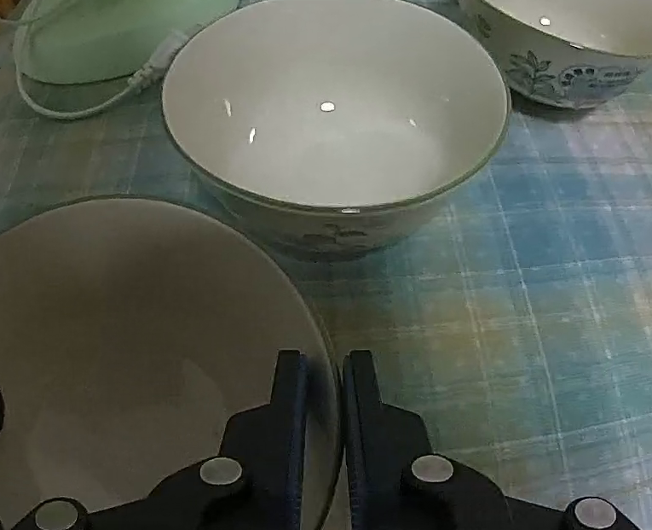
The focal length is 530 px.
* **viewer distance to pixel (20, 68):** 280 mm
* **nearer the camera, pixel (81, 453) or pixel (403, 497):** pixel (403, 497)
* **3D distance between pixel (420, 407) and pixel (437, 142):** 106 mm
